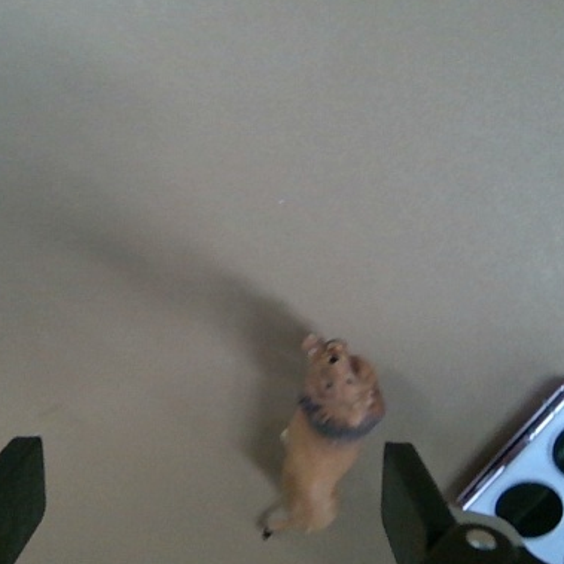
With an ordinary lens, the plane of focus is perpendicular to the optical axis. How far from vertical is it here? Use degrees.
77°
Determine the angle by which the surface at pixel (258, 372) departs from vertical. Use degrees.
90°
